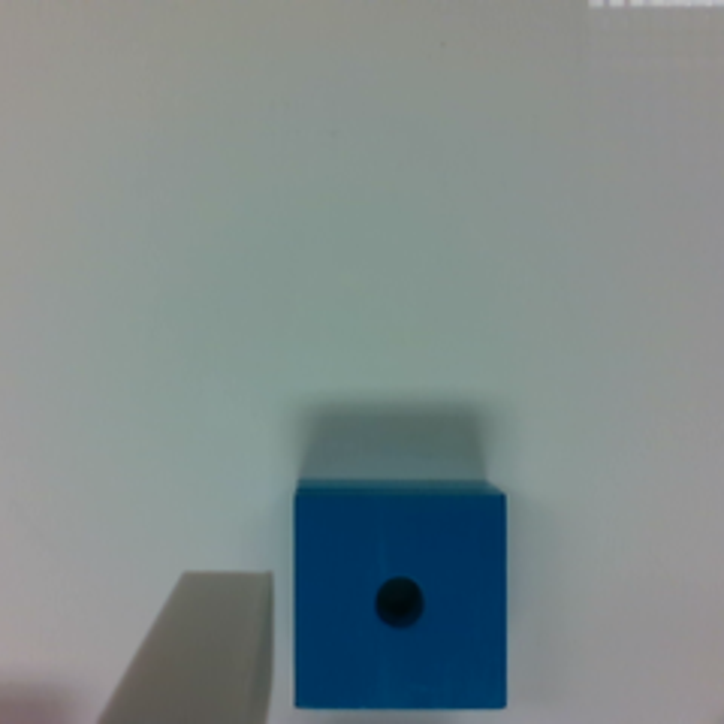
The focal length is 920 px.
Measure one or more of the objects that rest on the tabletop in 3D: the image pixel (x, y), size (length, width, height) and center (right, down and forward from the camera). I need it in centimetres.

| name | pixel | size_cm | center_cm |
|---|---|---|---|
| blue cube | [399, 586] | [7.0, 6.6, 3.1] | [1.2, 7.4, 31.1] |

